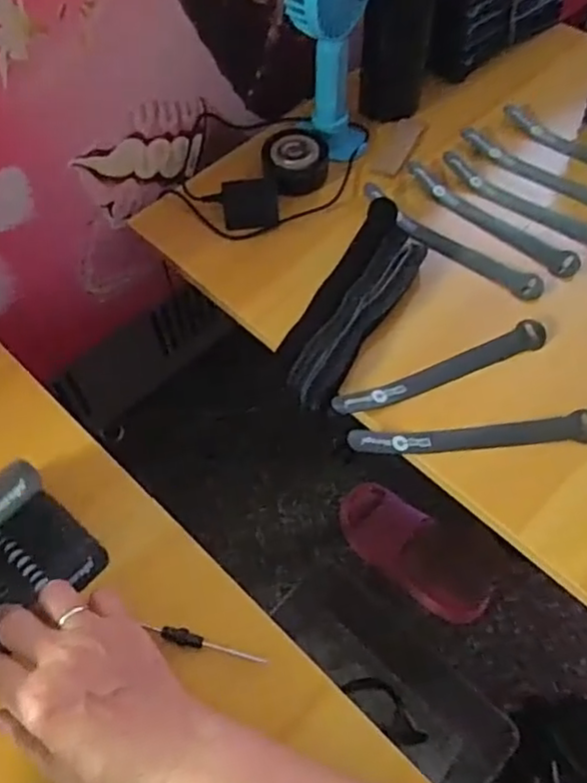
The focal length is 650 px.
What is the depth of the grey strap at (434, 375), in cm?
54.4
